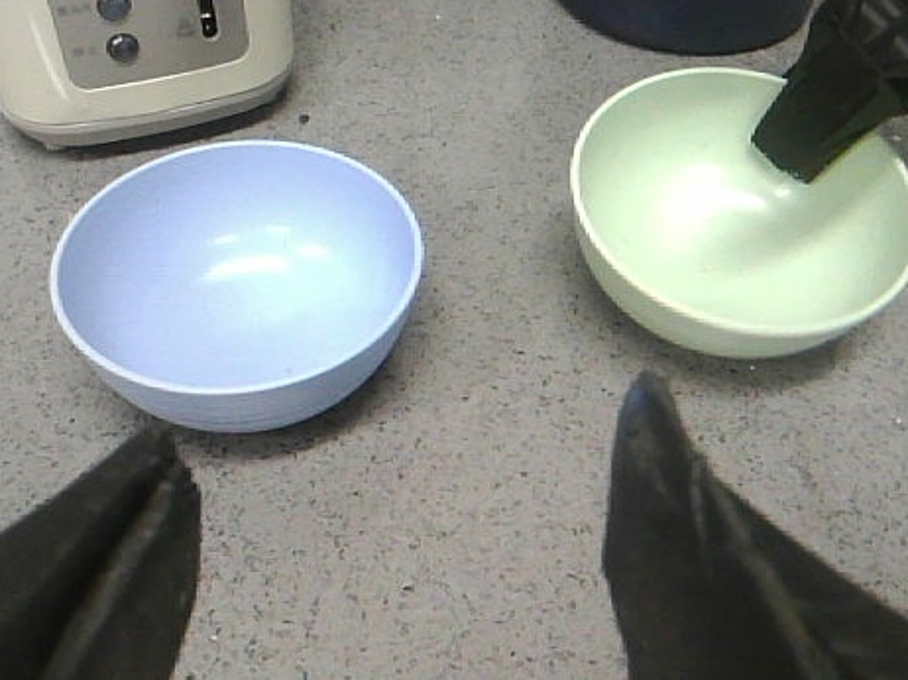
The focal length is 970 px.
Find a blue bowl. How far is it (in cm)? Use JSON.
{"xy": [234, 282], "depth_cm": 40.3}
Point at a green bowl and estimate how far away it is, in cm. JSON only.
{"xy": [741, 262], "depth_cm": 42.7}
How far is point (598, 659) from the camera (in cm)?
30.5
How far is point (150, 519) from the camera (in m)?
0.094
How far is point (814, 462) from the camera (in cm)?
35.8
